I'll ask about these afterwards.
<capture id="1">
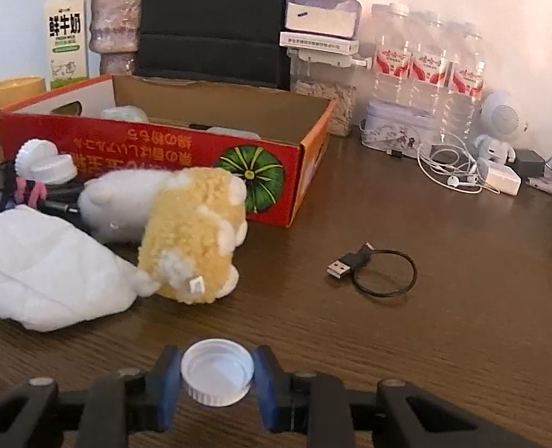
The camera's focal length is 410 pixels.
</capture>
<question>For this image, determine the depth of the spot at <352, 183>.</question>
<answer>approximately 45.0 centimeters</answer>
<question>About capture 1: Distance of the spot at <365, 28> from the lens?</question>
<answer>approximately 61.2 centimeters</answer>
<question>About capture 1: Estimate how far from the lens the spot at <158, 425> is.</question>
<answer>approximately 8.7 centimeters</answer>
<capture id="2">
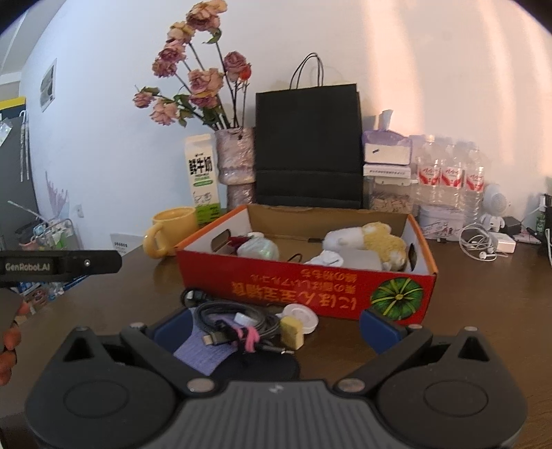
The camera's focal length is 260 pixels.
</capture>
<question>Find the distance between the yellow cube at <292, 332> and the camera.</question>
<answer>approximately 24.6 centimeters</answer>
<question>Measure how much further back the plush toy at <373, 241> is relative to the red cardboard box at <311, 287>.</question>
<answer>approximately 9.5 centimeters</answer>
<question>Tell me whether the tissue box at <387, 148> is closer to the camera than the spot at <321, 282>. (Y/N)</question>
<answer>N</answer>
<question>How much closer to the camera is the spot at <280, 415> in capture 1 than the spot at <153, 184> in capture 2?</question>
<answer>83.5 centimeters</answer>
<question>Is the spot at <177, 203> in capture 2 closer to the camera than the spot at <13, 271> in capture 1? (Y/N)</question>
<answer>N</answer>
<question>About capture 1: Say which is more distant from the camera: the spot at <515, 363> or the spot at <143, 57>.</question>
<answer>the spot at <143, 57></answer>
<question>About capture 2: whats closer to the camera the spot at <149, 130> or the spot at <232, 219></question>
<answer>the spot at <232, 219></answer>
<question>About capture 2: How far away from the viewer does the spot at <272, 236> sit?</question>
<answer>approximately 53.5 centimeters</answer>
